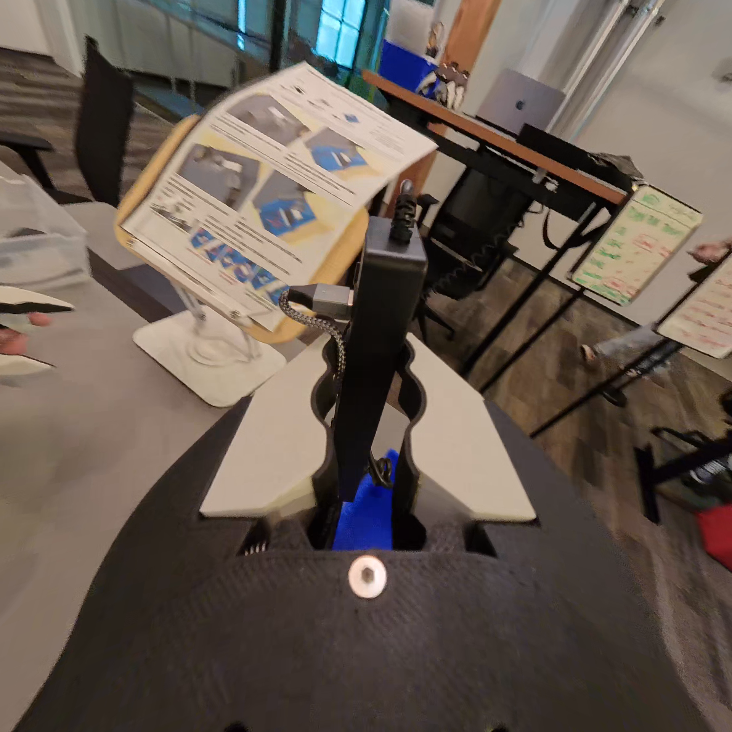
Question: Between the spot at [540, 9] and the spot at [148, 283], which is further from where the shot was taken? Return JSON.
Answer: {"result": "spot at [540, 9]"}

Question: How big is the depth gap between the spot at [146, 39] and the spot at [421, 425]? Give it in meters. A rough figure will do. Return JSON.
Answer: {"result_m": 3.8}

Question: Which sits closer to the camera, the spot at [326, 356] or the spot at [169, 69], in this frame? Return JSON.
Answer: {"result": "spot at [326, 356]"}

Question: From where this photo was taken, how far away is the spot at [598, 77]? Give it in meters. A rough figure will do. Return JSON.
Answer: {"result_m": 2.8}

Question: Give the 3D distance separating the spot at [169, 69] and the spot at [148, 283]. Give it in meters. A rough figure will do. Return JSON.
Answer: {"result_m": 5.7}

